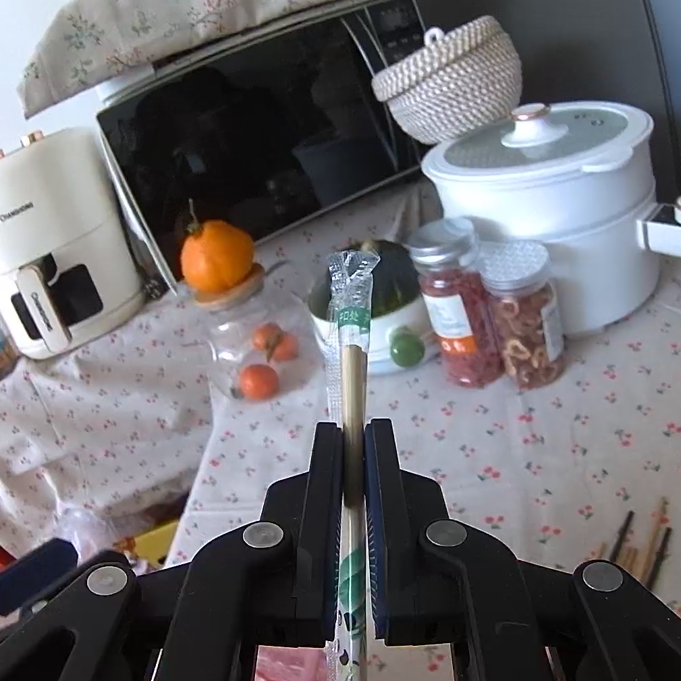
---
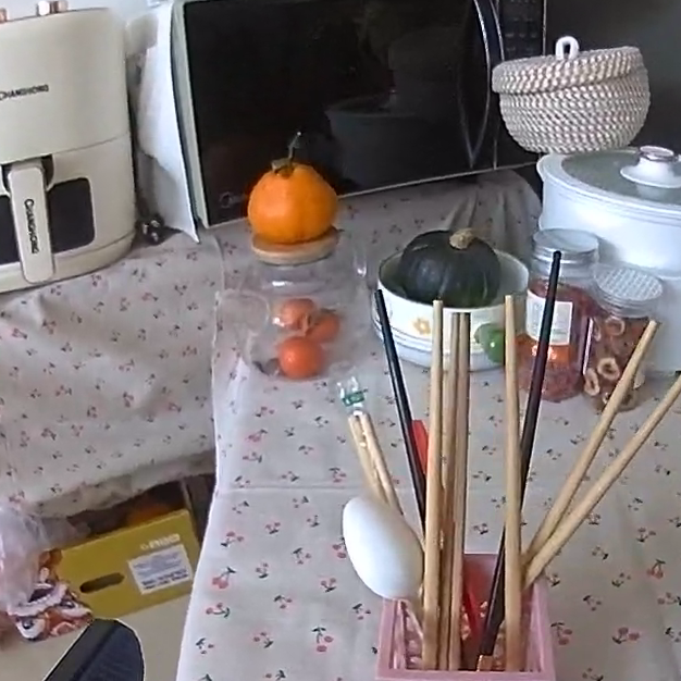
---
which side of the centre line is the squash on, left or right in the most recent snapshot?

right

